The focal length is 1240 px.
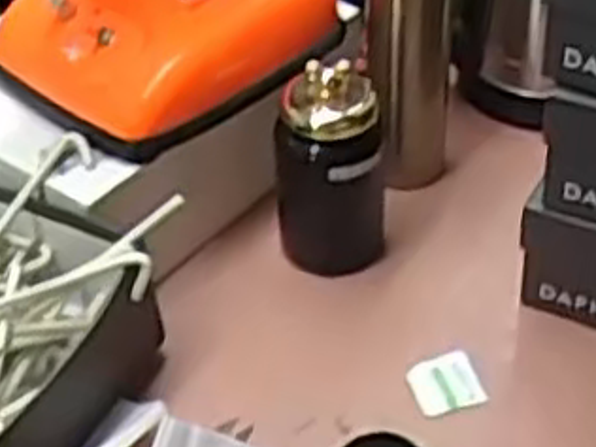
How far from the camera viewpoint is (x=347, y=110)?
0.838m

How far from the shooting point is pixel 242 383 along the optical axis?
825 mm

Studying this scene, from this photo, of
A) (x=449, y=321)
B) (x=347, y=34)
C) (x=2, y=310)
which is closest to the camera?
(x=2, y=310)

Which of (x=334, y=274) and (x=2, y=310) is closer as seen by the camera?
(x=2, y=310)

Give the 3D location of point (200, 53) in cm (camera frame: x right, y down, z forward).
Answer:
(-6.8, -12.0, 87.4)

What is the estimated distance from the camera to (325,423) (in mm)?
821

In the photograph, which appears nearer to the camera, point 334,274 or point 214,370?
point 214,370

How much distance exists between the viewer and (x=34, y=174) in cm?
83.3

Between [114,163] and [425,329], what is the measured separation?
0.241m

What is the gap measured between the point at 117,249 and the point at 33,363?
116mm

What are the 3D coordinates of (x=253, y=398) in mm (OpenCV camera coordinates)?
(-28, 114, 823)

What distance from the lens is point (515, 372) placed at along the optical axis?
2.743 ft

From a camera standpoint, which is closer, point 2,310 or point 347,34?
point 2,310

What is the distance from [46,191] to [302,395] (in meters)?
0.215

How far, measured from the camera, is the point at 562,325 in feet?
2.829

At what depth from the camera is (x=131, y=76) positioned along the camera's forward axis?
2.804 feet

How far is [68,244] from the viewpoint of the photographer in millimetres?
842

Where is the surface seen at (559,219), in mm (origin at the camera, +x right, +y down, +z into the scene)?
(173, -2, 812)

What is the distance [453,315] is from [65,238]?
10.65 inches

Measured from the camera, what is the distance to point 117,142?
83.0 centimetres

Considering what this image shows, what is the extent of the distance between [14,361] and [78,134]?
0.153 meters

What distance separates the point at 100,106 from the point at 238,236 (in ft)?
0.446

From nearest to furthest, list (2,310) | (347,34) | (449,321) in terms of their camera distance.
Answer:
(2,310)
(449,321)
(347,34)
